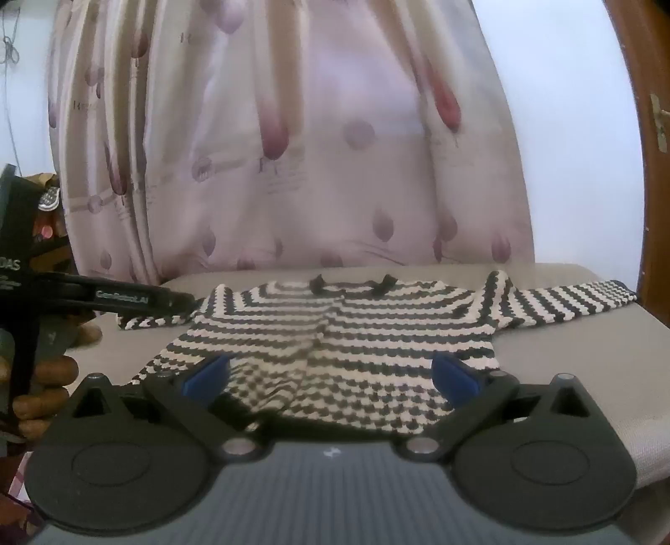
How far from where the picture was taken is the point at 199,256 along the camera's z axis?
3.119 ft

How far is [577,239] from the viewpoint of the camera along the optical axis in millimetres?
597

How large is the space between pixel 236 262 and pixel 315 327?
52.8 centimetres

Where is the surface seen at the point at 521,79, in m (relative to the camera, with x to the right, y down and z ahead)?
(0.486, -0.483, 0.537)

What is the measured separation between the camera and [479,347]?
0.351m

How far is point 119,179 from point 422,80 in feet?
3.138

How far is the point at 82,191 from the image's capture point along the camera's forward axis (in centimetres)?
94.8

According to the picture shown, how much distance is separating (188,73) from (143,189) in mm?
400

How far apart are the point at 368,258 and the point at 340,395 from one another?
0.531m

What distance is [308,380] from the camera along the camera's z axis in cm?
33.5

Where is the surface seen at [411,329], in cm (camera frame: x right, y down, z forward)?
(12.7, 7.6, 43.6)

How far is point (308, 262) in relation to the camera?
2.753 feet

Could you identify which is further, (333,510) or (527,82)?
(527,82)

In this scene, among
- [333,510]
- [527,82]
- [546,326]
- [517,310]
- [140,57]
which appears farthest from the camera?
[140,57]

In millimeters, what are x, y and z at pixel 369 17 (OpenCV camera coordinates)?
(121, -664, 595)

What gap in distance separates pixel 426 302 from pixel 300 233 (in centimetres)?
41.4

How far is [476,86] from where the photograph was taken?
0.578 meters

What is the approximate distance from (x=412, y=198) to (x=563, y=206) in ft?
1.314

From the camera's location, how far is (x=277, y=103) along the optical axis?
0.693 m

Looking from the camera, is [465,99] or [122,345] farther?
[465,99]

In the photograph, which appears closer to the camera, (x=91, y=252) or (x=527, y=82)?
(x=527, y=82)

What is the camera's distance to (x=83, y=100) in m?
0.865

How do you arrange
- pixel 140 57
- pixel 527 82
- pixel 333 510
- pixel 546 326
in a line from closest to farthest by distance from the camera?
pixel 333 510 < pixel 546 326 < pixel 527 82 < pixel 140 57
